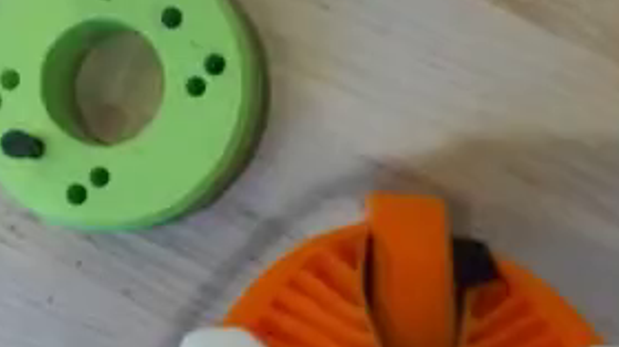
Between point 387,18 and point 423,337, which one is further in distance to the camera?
point 387,18

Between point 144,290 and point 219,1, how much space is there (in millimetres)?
95

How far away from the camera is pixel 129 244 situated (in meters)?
0.270

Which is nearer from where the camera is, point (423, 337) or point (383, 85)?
point (423, 337)

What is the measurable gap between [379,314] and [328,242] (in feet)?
0.068

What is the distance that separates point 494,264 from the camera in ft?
0.590

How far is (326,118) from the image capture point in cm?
26.2

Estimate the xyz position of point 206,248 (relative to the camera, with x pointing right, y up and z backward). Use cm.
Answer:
(-3.3, -2.5, -26.6)

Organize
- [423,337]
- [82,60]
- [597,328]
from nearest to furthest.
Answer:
[423,337], [597,328], [82,60]

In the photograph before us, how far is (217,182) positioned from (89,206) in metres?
0.039

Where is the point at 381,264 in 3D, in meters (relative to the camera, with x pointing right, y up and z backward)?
(0.017, -0.021, -0.186)

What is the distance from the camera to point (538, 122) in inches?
9.90

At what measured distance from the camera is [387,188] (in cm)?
25.8

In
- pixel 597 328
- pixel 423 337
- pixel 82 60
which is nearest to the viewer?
pixel 423 337

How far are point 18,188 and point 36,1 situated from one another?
0.057 metres

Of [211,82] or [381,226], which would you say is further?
[211,82]

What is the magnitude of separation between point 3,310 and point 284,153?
0.345 feet

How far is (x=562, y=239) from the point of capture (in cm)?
24.9

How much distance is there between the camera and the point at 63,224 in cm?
25.5

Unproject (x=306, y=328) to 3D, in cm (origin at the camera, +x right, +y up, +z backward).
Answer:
(-0.1, -3.2, -16.7)

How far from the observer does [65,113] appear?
26.3cm

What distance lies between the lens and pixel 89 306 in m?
0.271

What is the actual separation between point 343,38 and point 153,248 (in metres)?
0.091
